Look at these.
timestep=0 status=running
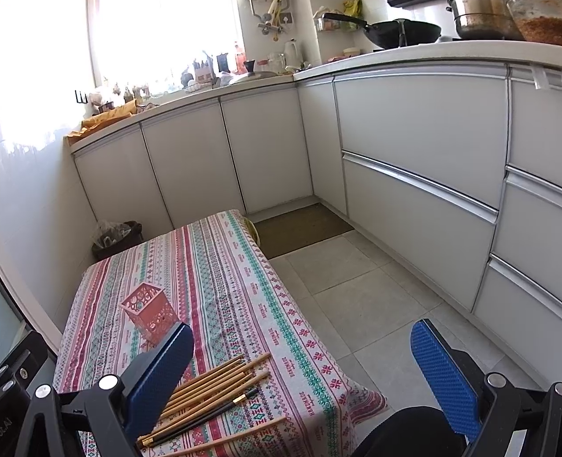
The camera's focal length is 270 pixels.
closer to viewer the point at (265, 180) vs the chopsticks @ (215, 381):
The chopsticks @ (215, 381)
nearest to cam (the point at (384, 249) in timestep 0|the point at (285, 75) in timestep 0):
The point at (384, 249) in timestep 0
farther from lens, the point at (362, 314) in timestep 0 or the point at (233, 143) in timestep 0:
The point at (233, 143) in timestep 0
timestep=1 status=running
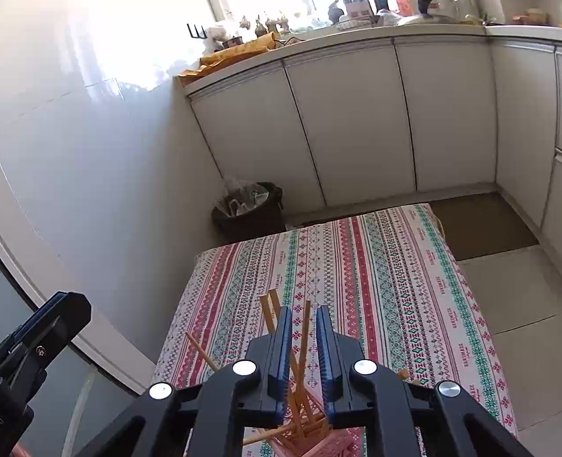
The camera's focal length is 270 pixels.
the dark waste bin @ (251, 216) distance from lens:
0.95 m
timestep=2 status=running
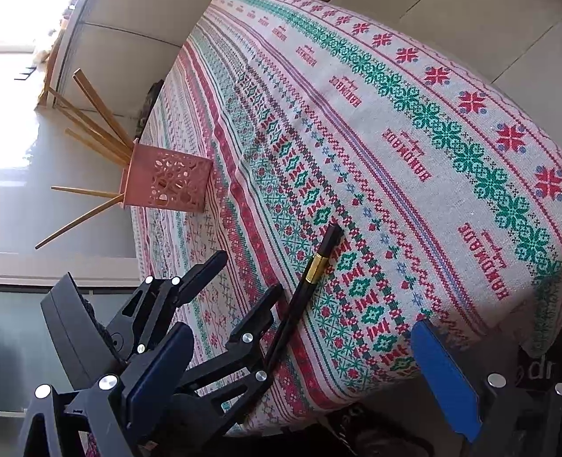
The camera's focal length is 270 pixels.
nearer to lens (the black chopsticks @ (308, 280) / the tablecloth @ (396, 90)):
The tablecloth
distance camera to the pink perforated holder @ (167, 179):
0.29 m
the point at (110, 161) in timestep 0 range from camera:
1.14 m
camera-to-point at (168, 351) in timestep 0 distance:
0.09 m
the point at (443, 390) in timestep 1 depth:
0.06 m
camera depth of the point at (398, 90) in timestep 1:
0.84 m
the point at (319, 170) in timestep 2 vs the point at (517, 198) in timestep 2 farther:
The point at (319, 170) in timestep 2
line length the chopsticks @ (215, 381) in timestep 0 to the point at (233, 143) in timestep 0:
1.17 m
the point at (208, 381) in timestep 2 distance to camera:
0.16 m
